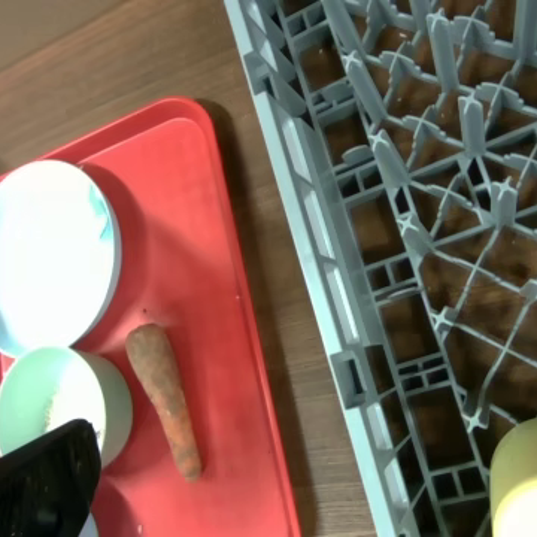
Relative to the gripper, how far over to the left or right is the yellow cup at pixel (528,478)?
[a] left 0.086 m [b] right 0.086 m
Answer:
b
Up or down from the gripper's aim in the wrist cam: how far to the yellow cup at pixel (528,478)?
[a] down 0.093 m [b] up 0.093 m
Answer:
a
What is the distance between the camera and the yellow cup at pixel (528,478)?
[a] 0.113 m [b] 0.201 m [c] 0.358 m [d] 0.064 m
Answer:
b
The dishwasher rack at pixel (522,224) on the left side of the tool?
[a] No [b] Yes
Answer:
a
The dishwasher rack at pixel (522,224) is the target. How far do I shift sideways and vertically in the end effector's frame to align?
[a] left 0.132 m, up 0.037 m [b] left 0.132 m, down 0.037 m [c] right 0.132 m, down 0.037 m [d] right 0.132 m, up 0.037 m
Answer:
c
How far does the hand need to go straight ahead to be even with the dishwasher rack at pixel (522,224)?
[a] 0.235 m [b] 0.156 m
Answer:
a
